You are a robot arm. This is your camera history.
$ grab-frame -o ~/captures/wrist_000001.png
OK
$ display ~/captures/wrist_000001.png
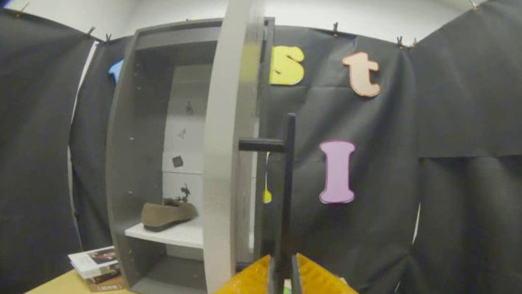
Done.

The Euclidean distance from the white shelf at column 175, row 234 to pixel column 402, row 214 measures 102.4 cm.
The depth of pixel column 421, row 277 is 73.5 cm.
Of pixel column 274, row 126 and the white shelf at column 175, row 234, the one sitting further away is pixel column 274, row 126.
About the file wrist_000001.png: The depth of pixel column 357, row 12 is 111.3 cm.
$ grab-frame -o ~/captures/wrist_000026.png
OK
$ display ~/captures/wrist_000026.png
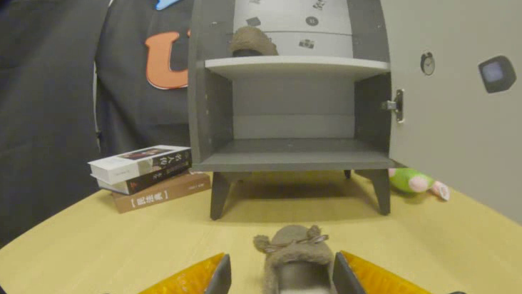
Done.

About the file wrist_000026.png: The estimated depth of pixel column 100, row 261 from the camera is 25.2 cm.
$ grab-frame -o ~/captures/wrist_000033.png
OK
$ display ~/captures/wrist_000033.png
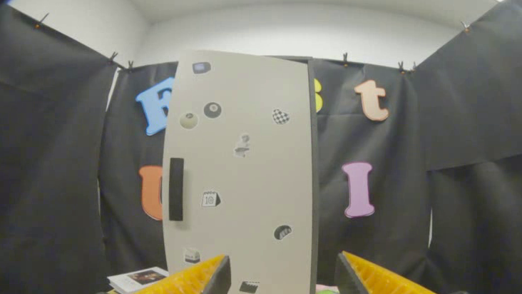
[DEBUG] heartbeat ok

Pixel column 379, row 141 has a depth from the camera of 110.5 cm.
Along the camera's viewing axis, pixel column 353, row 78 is 122.9 cm out.
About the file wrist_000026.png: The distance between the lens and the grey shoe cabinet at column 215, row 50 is 47.1 cm.
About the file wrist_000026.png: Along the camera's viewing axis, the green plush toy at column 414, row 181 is 44.3 cm out.
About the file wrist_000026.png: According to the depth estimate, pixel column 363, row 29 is 47.8 cm from the camera.
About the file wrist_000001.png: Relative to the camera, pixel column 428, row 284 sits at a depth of 66.2 cm.
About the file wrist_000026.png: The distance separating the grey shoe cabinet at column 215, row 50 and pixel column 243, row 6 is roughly 30.3 cm.
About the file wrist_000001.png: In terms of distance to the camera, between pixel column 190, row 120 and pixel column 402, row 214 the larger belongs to pixel column 402, row 214.
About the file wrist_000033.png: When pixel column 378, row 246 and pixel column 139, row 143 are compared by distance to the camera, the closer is pixel column 378, row 246.
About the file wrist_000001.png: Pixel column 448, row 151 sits 73.9 cm from the camera.
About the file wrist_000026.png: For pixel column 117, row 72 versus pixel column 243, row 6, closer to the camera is pixel column 243, row 6.
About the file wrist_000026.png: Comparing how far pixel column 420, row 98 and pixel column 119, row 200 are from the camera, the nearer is pixel column 420, row 98.
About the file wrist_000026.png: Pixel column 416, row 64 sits 27.0 cm from the camera.
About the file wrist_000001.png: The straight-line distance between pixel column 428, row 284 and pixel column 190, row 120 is 134.3 cm.
